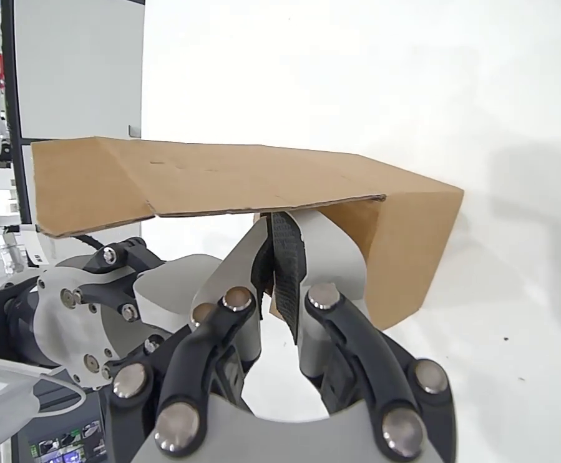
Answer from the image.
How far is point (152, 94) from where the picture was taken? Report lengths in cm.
The depth of point (152, 94) is 54.5 centimetres.
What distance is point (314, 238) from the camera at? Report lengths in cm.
The estimated depth of point (314, 238) from the camera is 9.7 centimetres.
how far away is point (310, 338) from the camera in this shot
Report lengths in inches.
The depth of point (310, 338) is 3.1 inches.
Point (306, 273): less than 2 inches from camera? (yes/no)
No.
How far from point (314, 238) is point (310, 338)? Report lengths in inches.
Point (310, 338) and point (314, 238) sit about 1.3 inches from each other.
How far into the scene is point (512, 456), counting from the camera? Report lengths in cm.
The estimated depth of point (512, 456) from the camera is 14.5 centimetres.
